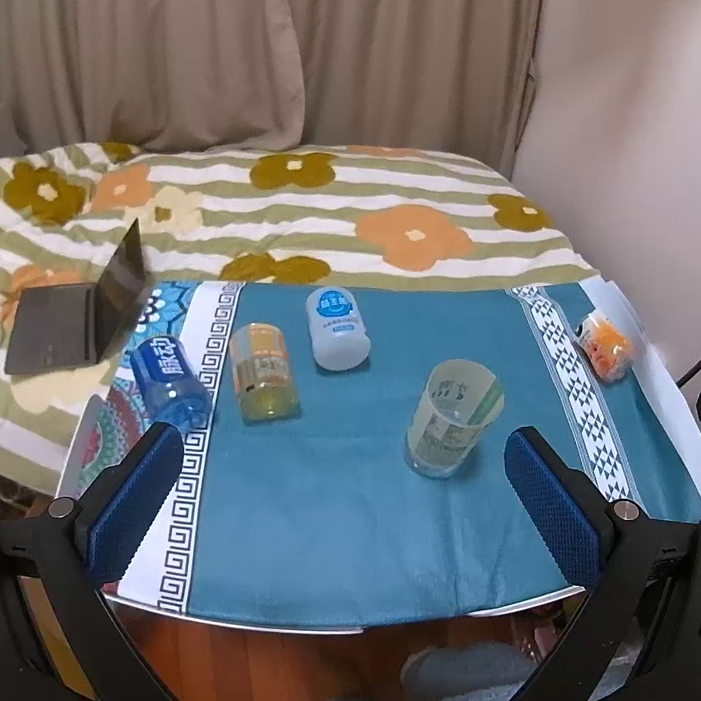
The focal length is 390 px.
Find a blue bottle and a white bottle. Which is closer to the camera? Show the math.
Blue bottle: pixel (174, 395), depth ≈ 31.4 cm
White bottle: pixel (340, 342), depth ≈ 38.0 cm
Depths: 31.4 < 38.0
Closer to the camera: blue bottle
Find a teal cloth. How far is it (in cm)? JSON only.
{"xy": [319, 530], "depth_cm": 29.4}
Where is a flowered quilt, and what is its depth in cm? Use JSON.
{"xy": [305, 215], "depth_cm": 96.3}
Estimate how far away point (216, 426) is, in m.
0.358
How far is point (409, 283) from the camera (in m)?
0.817
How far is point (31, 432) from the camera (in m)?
0.519
